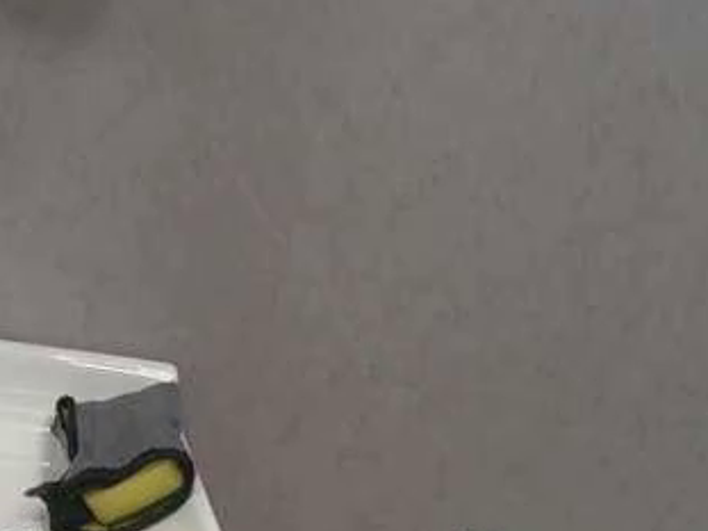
How far away from the viewer does the towel at pixel <117, 466> sit?
A. 57.3 cm
B. 26.5 cm
C. 12.3 cm
D. 124.0 cm
-> A.
How far is point <249, 185> to the towel at pixel <117, 466>?
A. 27.2 cm
B. 7.1 cm
C. 53.2 cm
D. 13.9 cm
-> A.
I'd like the distance from the camera to point <401, 354>.
A. 118.8 cm
B. 82.8 cm
-> B.
Distance of point <344, 497> from the lens?
A. 127.1 cm
B. 84.2 cm
-> B.
Work out how far point <661, 140> is from the camera's viewpoint.
A. 86.9 cm
B. 179.7 cm
C. 42.0 cm
D. 371.7 cm
-> A.
i need the depth for point <693, 434>
A. 178.5 cm
B. 96.2 cm
-> B.
depth of point <552, 315>
A. 36.4 cm
B. 87.3 cm
C. 56.4 cm
-> B.
In this photo, does point <501, 78> lie less than 200 cm from the point the shot was taken from?
A. No
B. Yes
-> B.
